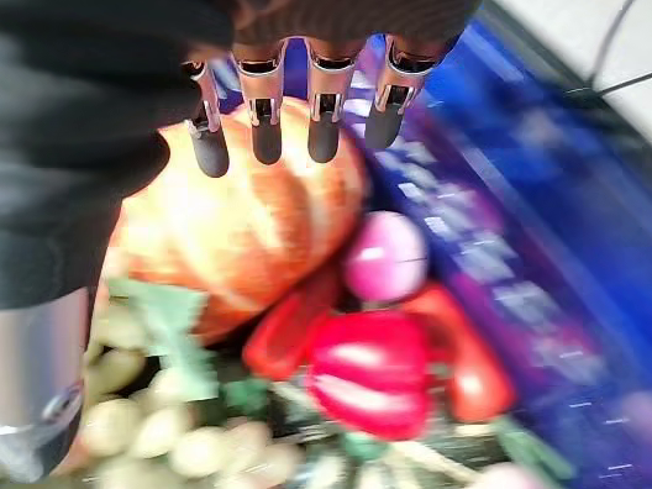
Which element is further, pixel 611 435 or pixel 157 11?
pixel 611 435

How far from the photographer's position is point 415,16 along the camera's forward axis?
85 mm

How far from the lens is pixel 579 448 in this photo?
22.5 cm

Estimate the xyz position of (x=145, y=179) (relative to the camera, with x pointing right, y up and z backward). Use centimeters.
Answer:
(-3.0, 1.1, -6.1)

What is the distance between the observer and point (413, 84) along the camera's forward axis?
12.7 cm

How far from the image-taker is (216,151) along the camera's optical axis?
0.488 feet

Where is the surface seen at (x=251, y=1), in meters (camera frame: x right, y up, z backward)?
(-0.012, 0.038, -0.060)

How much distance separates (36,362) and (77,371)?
0.035ft

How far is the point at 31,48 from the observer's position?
0.037 metres

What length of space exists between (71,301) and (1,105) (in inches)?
1.34

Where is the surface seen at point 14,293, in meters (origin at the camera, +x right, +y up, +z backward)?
(-0.045, -0.007, -0.052)

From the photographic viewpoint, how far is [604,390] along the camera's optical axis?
0.688ft

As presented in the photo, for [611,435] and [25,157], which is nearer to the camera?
[25,157]

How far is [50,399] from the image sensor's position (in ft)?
0.217

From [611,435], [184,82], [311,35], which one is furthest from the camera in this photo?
[611,435]

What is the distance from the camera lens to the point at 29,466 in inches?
2.76

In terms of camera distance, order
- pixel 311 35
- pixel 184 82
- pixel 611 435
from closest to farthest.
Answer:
pixel 184 82 → pixel 311 35 → pixel 611 435

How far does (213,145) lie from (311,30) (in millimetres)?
76

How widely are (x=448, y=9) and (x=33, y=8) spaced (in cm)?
7.7

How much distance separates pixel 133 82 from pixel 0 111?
0.050 ft

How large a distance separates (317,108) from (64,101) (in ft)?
0.367

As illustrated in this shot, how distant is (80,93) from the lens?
1.63 inches
